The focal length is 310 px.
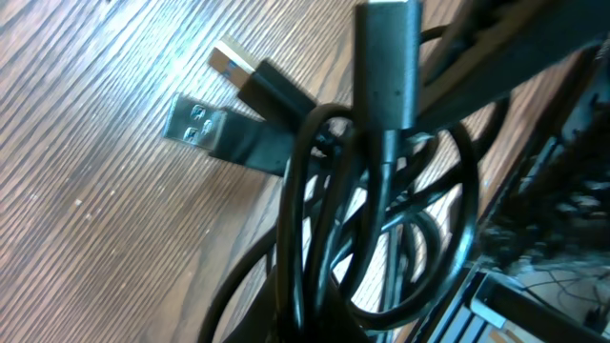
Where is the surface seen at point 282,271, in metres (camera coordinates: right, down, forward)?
(-0.005, 0.019, 0.061)

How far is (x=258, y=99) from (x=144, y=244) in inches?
6.55

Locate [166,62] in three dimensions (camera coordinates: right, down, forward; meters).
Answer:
(-0.088, -0.069, 0.194)

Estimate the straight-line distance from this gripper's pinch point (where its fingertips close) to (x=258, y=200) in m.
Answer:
0.133

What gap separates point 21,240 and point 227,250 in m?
0.120

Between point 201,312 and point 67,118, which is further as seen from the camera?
point 201,312

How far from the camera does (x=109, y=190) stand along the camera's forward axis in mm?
193

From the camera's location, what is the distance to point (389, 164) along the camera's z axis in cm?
6.3

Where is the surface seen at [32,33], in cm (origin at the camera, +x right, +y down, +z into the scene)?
(-15.3, -7.7, 17.2)

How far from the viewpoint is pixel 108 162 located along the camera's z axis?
0.628 feet

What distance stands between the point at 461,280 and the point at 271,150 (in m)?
0.257

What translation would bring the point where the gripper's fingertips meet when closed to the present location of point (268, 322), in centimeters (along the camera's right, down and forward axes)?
(-0.6, -0.4, -3.4)

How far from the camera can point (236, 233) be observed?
0.221 m

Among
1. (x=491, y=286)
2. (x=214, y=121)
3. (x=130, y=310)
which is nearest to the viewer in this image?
(x=214, y=121)

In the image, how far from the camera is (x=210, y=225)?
0.215m

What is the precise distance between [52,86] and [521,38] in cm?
22.4

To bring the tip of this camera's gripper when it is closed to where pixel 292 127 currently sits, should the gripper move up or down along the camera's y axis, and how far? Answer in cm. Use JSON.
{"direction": "up", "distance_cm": 4.6}

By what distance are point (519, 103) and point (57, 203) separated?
370 millimetres

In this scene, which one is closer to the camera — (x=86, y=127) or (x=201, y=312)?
(x=86, y=127)

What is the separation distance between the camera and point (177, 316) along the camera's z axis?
8.51 inches

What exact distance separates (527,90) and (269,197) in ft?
0.839

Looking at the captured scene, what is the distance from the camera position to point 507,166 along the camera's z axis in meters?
0.287

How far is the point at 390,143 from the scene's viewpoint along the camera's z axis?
0.201 ft

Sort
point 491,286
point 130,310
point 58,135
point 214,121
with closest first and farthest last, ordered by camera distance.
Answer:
1. point 214,121
2. point 58,135
3. point 130,310
4. point 491,286

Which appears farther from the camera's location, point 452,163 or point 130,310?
point 452,163

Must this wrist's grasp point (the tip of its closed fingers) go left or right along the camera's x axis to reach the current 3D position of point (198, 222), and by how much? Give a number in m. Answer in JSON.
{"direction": "left", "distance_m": 0.073}

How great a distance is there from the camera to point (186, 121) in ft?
0.242
